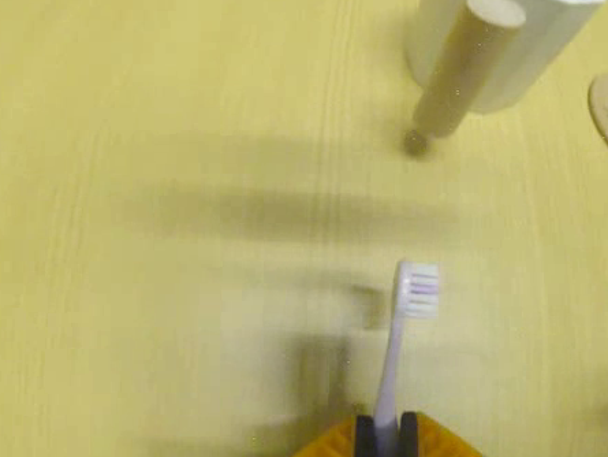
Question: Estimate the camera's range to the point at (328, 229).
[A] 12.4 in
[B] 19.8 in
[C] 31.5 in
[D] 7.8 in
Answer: D

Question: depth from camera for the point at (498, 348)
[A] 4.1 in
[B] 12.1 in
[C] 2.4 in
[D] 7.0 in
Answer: D

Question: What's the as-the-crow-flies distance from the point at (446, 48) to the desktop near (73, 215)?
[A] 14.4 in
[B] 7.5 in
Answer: B

